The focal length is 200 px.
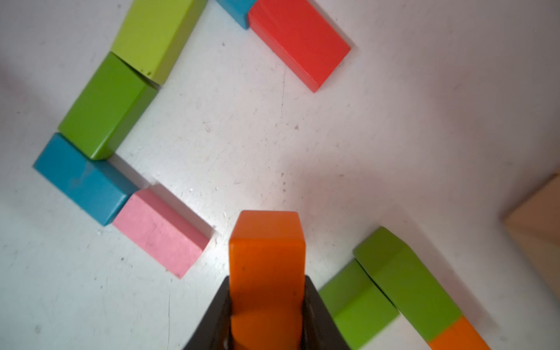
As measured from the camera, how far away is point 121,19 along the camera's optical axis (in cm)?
13.0

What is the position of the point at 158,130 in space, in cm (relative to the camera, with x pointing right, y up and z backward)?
(-8.0, 2.9, -14.0)

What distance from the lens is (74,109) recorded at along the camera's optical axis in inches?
4.88

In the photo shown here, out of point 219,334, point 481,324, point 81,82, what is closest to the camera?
point 219,334

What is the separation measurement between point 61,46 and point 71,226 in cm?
12.0

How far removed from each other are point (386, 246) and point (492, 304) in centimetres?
11.7

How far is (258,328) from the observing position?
0.277ft

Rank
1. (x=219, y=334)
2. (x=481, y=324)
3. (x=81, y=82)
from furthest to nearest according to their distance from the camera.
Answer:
(x=481, y=324) → (x=81, y=82) → (x=219, y=334)

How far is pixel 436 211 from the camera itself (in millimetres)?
146

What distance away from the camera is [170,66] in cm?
13.2

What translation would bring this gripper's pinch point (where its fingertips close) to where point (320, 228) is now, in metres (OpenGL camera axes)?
(0.037, 0.013, -0.053)

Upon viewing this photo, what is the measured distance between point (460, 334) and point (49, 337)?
0.314 metres

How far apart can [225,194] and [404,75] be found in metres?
0.147

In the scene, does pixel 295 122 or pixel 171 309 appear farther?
pixel 171 309

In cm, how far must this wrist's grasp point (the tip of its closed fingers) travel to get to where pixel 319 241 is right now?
6.6

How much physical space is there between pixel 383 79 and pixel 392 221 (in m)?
0.096

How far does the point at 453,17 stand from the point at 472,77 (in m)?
0.039

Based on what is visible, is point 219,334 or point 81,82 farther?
point 81,82

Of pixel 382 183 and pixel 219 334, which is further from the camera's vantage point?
pixel 382 183

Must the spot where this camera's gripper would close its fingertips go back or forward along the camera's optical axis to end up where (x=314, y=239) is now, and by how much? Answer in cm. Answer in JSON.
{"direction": "forward", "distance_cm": 5.5}

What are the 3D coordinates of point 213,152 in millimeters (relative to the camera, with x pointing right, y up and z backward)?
(-41, 14, -141)

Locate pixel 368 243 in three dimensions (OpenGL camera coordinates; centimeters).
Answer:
(7.1, -4.7, -14.2)

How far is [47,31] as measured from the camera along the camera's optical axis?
0.430 feet

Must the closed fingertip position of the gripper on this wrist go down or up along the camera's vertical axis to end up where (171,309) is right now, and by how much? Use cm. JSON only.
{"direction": "down", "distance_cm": 5.2}

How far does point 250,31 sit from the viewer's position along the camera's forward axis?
0.131m

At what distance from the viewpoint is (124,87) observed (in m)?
0.122

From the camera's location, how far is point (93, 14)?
0.426 feet
